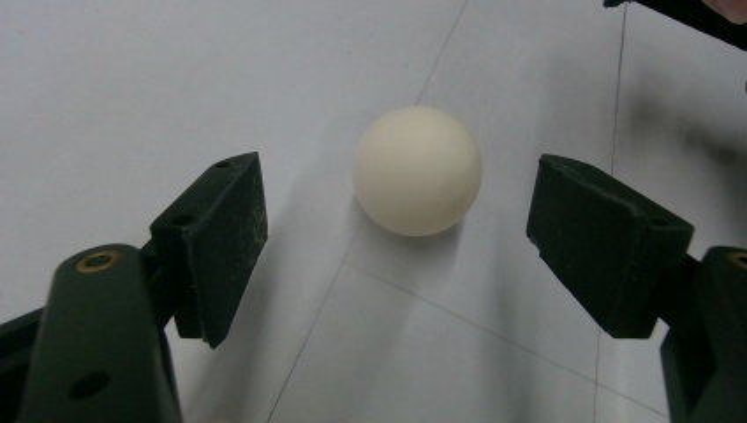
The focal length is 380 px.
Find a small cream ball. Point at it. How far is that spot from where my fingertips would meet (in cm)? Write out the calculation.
Where the fingertips would meet: at (390, 195), depth ≈ 10.8 cm
Small cream ball: at (418, 170), depth ≈ 10.2 cm
Forward = object depth - fingertip depth = 10.2 - 10.8 = -0.6 cm
Right of the fingertips ≈ 0.7 cm
Down from the fingertips ≈ -0.6 cm
Total distance = sqrt(forward^2 + right^2 + down^2) = sqrt((-0.6)^2 + 0.7^2 + (-0.6)^2) = 1.1 cm
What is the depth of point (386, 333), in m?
0.115
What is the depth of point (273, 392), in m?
0.100
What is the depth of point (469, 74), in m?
0.182
